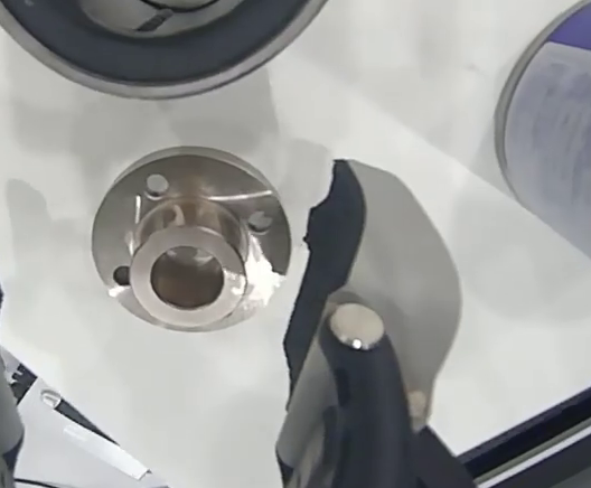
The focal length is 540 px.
Question: From this vantage point, how far off is the metal flange seen at (188, 273) in centimeters? Round it.
Answer: Roughly 13 cm.

Question: Give me the range from the camera to pixel (479, 74). (Unit: centimeters) Round it.
Answer: Roughly 14 cm.

Question: Depth ordering question: pixel (373, 268) in front of pixel (171, 423) relative to the camera?
Answer: Yep.

Question: closer to camera: pixel (134, 414) or pixel (184, 264)?
Answer: Pixel (184, 264).

Question: Find the distance between pixel (581, 88) and the camera. (Unit: centimeters) Round it.
Answer: Roughly 12 cm.

Question: How much distance lies between the metal flange seen at (188, 273) and pixel (171, 423), point to point in centimeters? Round it.
Answer: Roughly 8 cm.

Question: Find the real distance, not the image one, between pixel (480, 331) and pixel (581, 88). (Unit: centimeters) Round it.
Answer: Roughly 8 cm.

